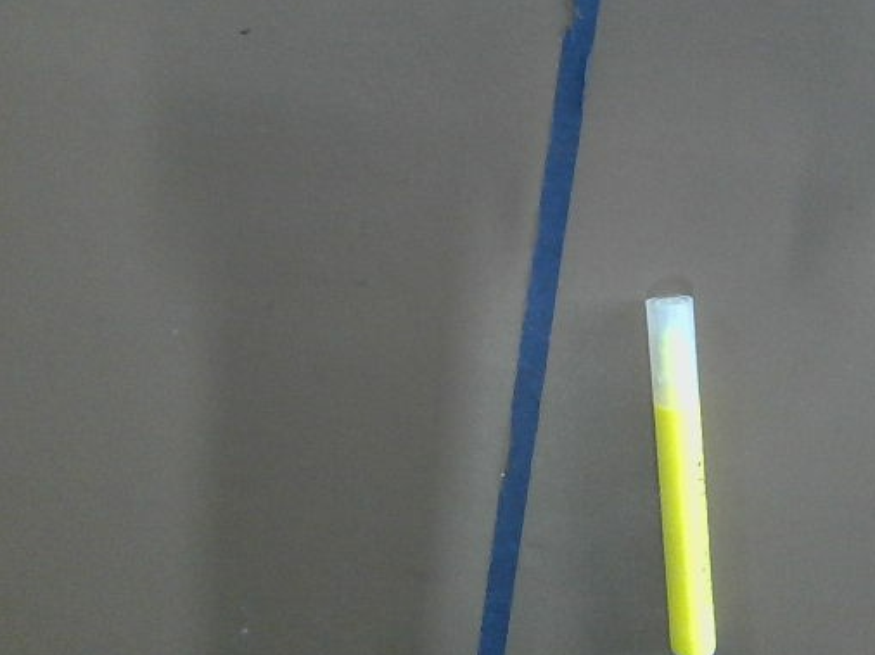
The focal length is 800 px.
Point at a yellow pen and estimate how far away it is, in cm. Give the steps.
Pixel: (673, 343)
Edges: (660, 484), (705, 481)
Apparent size = √((705 − 660)² + (484 − 481)²) = 45 px
True size ≈ 1.5 cm
Distance from the camera = focal length × true size ÷ apparent size = 800 × 1.5 ÷ 45 = 26.7 cm
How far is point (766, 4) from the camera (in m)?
0.254
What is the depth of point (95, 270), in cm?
28.0
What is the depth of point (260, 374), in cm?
28.4
